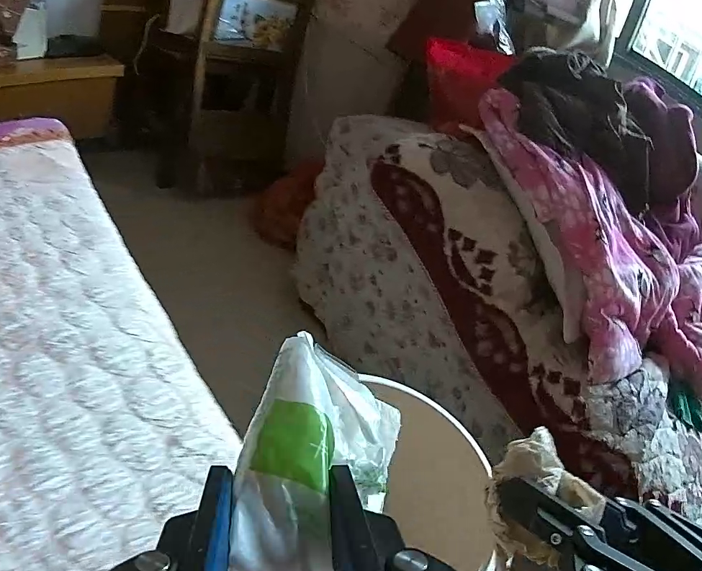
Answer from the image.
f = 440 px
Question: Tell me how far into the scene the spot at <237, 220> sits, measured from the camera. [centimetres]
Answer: ~134.3 cm

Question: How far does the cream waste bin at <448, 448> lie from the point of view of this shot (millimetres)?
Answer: ~453 mm

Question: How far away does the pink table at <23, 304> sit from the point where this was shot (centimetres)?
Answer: ~26.4 cm

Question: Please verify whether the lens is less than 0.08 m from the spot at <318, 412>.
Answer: Nope

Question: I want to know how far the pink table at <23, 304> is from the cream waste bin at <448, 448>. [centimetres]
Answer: ~43.4 cm

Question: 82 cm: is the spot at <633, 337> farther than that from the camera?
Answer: Nope

